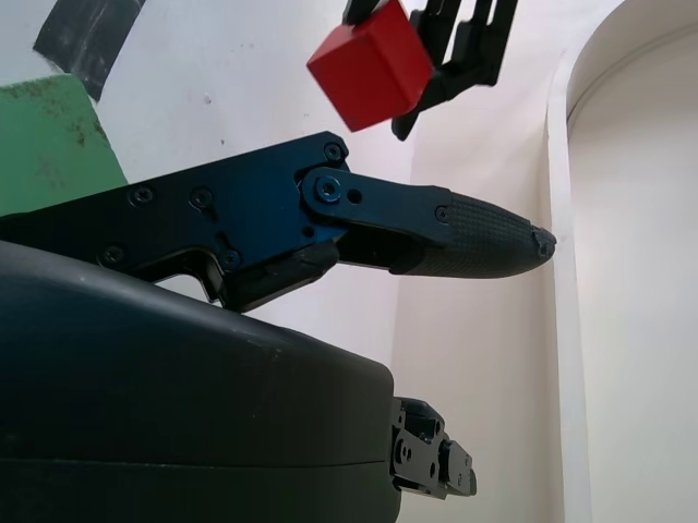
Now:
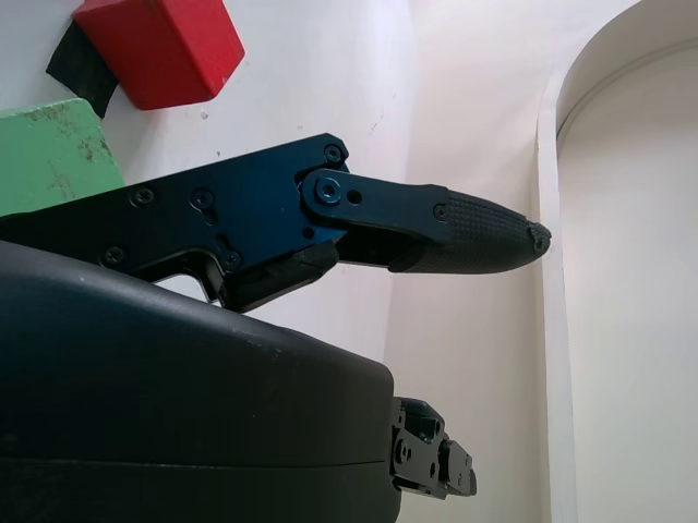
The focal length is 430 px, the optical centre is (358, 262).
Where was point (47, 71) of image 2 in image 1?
[34, 48]
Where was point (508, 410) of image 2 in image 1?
[517, 403]
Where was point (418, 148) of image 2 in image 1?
[423, 136]
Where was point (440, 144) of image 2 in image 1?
[446, 132]
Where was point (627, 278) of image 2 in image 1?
[638, 269]
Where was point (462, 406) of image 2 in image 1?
[470, 400]
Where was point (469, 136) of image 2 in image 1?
[476, 124]
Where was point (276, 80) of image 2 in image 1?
[281, 63]
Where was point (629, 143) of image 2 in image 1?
[641, 130]
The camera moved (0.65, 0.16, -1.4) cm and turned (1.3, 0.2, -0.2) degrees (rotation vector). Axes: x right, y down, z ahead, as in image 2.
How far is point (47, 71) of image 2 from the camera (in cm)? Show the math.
In image 1: (34, 48)
Lens distortion: small
With the camera's turn undone = (34, 48) rotated by (-1.3, -0.2, 0.2) degrees = (36, 58)
Parallax in y = 58 - 71 = -13 px
Pixels from centre = 58 - 262 = -204 px
Depth = (focal length × move down - pixels from centre × move ahead) / parallax = (430 × 0.16 - (-204) × (-1.4)) / (-13) = (68.8 - 285.6) / (-13) = -216.8 / (-13) = 16.7 cm
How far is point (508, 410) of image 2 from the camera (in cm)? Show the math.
In image 1: (517, 403)
Lens distortion: small
With the camera's turn undone = (517, 403) rotated by (-1.3, -0.2, 0.2) degrees = (516, 414)
Parallax in x = 516 - 508 = 8 px, too small to triangulate
Depth ≈ 61.7 cm
